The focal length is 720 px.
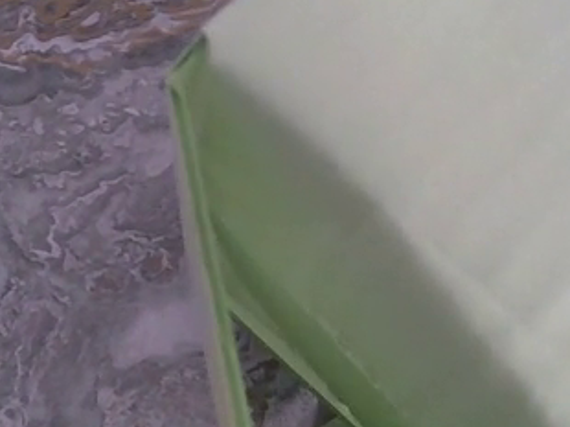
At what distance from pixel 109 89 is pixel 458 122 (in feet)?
0.46

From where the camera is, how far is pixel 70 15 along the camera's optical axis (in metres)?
0.18

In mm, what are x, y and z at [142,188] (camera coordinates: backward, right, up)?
(-168, -33, 6)

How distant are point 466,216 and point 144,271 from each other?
0.410 ft

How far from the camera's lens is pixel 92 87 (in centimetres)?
17.5

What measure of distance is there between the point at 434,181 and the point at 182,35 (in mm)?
143

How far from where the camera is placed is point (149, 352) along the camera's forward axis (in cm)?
15.8

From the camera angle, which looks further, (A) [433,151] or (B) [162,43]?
(B) [162,43]

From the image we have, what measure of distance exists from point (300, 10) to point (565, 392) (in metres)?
0.03

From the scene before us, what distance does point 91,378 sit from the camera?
0.511 feet

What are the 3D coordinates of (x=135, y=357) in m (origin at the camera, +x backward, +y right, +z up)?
(-0.157, -0.032, -0.031)

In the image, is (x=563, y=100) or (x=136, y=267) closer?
(x=563, y=100)

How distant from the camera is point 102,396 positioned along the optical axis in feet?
0.51

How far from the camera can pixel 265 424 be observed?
0.503 feet

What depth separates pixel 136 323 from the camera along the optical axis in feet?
0.52

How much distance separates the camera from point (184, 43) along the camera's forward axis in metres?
0.18

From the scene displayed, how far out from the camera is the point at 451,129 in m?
0.05

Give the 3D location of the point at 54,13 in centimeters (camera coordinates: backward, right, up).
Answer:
(-18.0, -5.7, 4.9)

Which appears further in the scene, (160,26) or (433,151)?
(160,26)

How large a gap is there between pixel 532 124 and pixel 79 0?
0.16m

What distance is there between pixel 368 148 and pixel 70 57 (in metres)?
0.15
